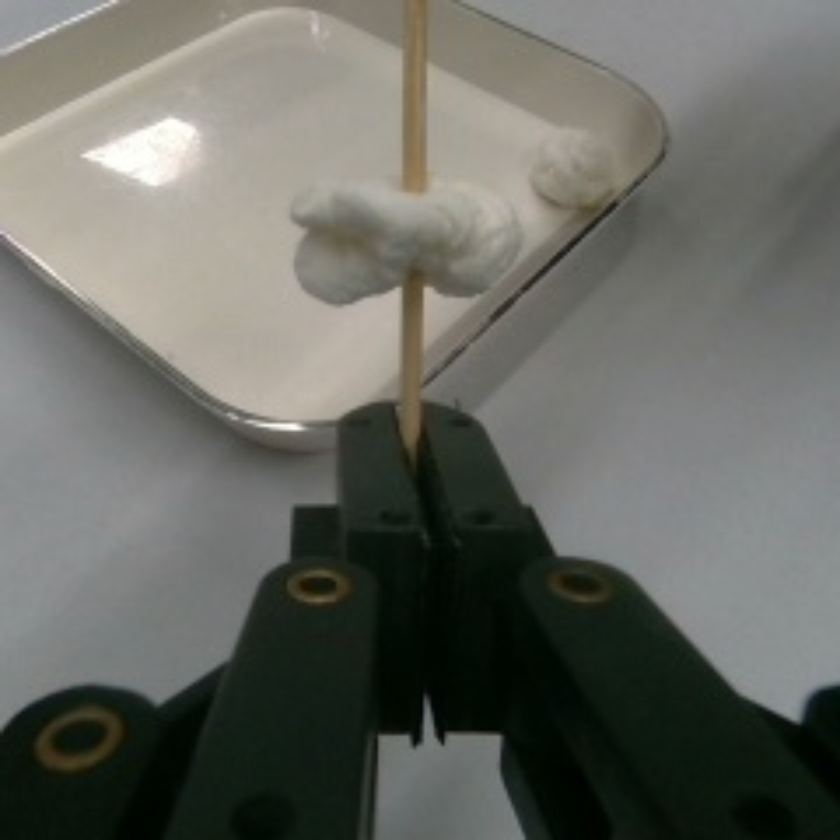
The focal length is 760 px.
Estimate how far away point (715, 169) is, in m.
0.21
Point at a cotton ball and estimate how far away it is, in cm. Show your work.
Pixel: (572, 173)
Edges: (533, 169), (614, 169)
Size in the image = 614 - 533 = 81 px
True size ≈ 2.0 cm
Distance from the camera = focal length · true size / size in the image = 760 · 2.0 / 81 = 18.8 cm
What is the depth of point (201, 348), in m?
0.17
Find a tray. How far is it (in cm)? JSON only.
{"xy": [127, 141], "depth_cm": 20.9}
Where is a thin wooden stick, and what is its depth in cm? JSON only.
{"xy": [418, 176], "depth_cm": 10.4}
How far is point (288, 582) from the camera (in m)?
0.07
